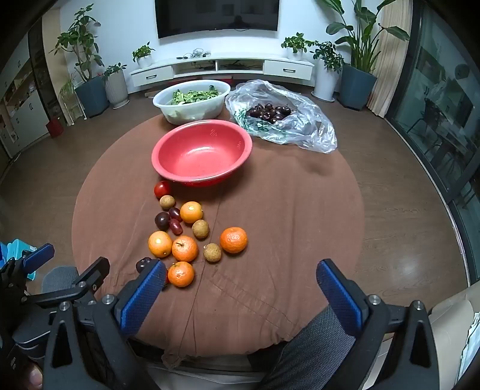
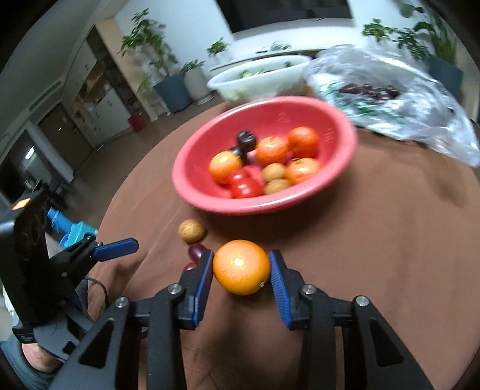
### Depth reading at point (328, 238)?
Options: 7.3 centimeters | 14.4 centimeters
14.4 centimeters

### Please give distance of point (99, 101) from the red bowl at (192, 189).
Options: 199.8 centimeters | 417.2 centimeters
417.2 centimeters

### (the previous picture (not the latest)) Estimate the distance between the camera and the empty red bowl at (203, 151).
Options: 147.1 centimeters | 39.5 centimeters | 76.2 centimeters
39.5 centimeters

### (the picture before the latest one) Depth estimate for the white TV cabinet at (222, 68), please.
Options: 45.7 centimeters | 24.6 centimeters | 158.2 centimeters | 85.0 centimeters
158.2 centimeters

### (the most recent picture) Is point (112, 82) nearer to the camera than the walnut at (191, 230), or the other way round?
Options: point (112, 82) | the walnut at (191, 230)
the walnut at (191, 230)

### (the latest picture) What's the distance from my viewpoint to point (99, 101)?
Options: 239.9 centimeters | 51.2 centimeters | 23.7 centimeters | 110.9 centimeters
239.9 centimeters

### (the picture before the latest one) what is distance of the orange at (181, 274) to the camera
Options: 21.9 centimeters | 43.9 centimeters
21.9 centimeters

